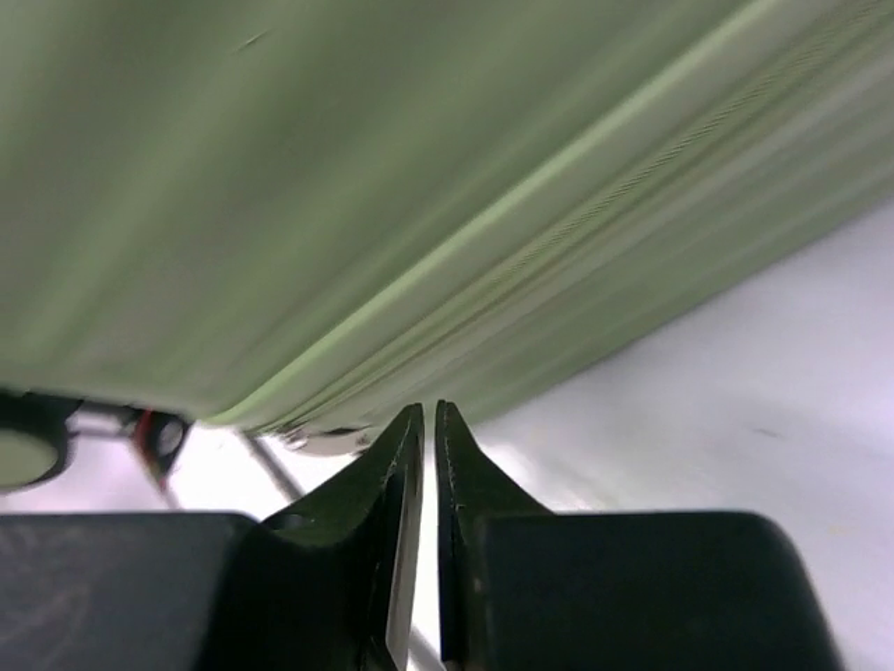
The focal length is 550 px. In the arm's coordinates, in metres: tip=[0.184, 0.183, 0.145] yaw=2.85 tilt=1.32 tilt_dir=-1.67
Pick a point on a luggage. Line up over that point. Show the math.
Luggage: pixel (321, 215)
Going straight down, the gripper lands at: (614, 464)
Offset right in the image: about 0.012 m (measured in the arm's xy plane; from this camera angle, the point appears left of the landing spot)
Offset up in the image: about 0.031 m
Image right, in the arm's axes = (cos(yaw), sin(yaw)) = (cos(2.85), sin(2.85)) = (-0.958, 0.287)
Image up, in the arm's axes = (-sin(yaw), cos(yaw)) = (-0.287, -0.958)
Move = offset right * image right + offset up * image up = 0.012 * (-0.958, 0.287) + 0.031 * (-0.287, -0.958) = (-0.020, -0.026) m
Target = tip + move = (0.184, 0.183) + (-0.020, -0.026) = (0.164, 0.157) m
Distance to move = sqrt((-0.020)^2 + (-0.026)^2) = 0.033 m
Lined up to begin with (within 0.02 m)? 0.033 >= 0.02, so no
